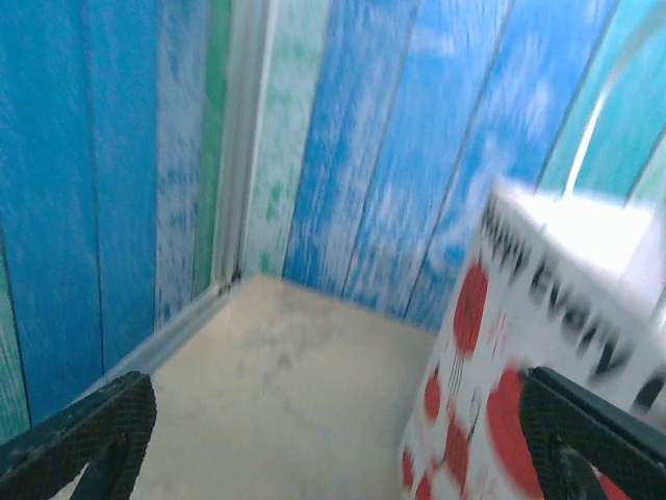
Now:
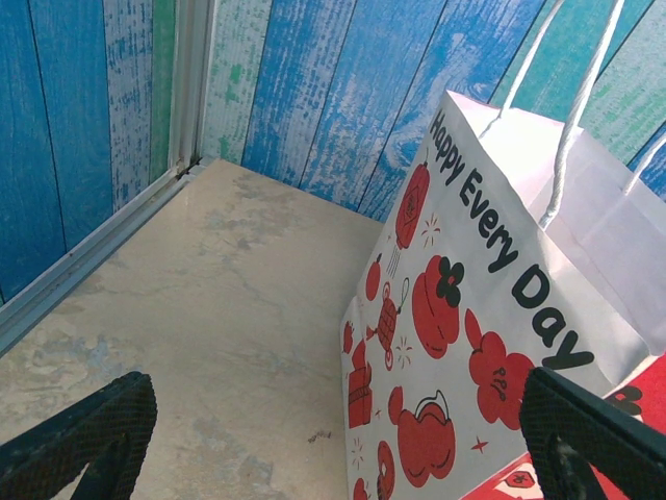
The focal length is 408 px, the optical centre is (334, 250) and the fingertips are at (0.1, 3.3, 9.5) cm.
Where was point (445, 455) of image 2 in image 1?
out of view
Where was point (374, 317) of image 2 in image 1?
[438, 444]
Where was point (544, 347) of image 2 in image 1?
out of view
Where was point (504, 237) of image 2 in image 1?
[603, 334]
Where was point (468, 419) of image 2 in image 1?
out of view
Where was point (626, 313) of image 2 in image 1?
out of view
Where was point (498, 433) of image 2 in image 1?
out of view
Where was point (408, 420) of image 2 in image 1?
out of view
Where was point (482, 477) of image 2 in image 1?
out of view
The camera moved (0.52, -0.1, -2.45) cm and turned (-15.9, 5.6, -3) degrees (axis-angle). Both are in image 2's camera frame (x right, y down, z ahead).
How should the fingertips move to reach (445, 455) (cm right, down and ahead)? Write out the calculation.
Same point in image 1: out of view, so can't triangulate
Estimated depth ≈ 20.4 cm
Right of the camera ≈ 5.6 cm
Down from the camera ≈ 10.4 cm
Offset = (right, down, depth) − fingertips = (5.6, 10.4, 20.4) − (0.1, 3.3, 9.5) = (5.5, 7.1, 10.9) cm
If I closed now, would that point be between the fingertips? no
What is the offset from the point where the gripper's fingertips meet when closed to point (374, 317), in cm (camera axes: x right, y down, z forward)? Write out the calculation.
Same point in image 1: (438, 444)
Lens distortion: small
Without the rotation = (438, 444) rotated by (15.9, -5.6, 3) degrees = (383, 320)
Disparity in x = 383 − 374 = 9 px, too small to triangulate
Estimated depth ≈ 32.6 cm
Right of the camera = (x − centre x) × depth ÷ focal length = (374 − 334) × 32.6 ÷ 408 = 3.2 cm
Down from the camera = (y − centre y) × depth ÷ focal length = (317 − 250) × 32.6 ÷ 408 = 5.4 cm
Offset = (right, down, depth) − fingertips = (3.2, 5.4, 32.6) − (0.1, 3.3, 9.5) = (3.1, 2.1, 23.1) cm
If I closed now, would that point be between the fingertips? no
